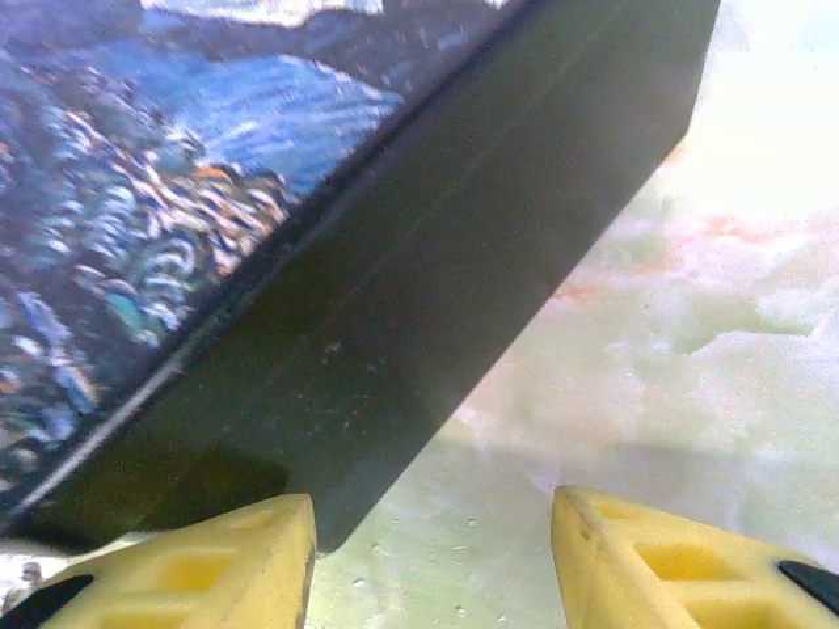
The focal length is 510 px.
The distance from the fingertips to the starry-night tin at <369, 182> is 6cm.
